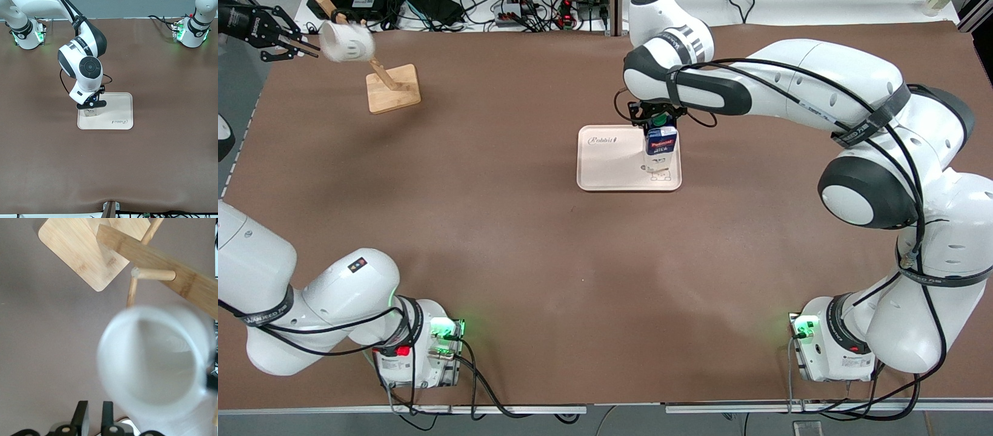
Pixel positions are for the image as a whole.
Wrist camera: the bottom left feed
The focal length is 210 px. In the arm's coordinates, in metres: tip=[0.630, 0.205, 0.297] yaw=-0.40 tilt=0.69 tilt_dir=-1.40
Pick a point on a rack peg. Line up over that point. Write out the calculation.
Rack peg: pixel (154, 274)
Spot straight below the gripper: (33, 283)
Error right in the image ≈ 0.089 m
Error up in the image ≈ 0.078 m
Image right, in the arm's axes = (cos(yaw), sin(yaw)) = (cos(-0.40), sin(-0.40)) = (0.921, -0.389)
Image up, in the arm's axes = (-sin(yaw), cos(yaw)) = (0.389, 0.921)
Move = error right × image right + error up × image up = 0.089 × (0.921, -0.389) + 0.078 × (0.389, 0.921) = (0.112, 0.037) m
Goal = tip + move = (0.630, 0.205) + (0.112, 0.037) = (0.742, 0.242) m
Distance to move = √(0.112² + 0.037²) = 0.118 m
Lined up before moving (within 0.02 m)? 0.118 ≥ 0.02, so no
